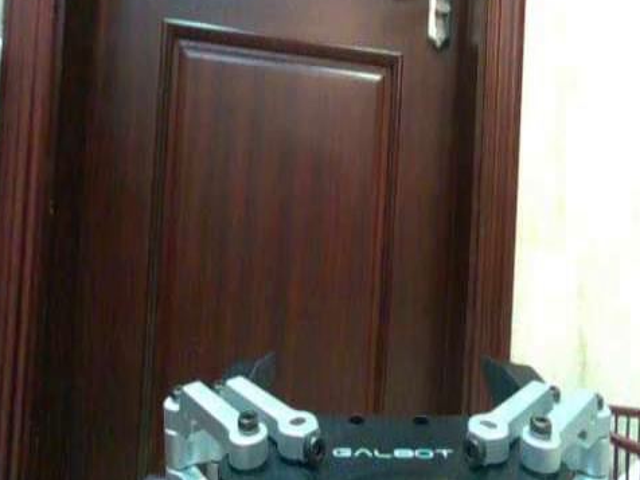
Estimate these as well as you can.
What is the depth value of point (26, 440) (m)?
approximately 0.683 meters
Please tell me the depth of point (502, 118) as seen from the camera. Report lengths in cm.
approximately 70.4 centimeters
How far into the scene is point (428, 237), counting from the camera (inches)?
approximately 32.3 inches
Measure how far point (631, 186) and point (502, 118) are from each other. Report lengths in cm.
approximately 26.3 centimeters
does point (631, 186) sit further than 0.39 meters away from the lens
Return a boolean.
true
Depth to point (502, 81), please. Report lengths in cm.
approximately 70.5 centimeters
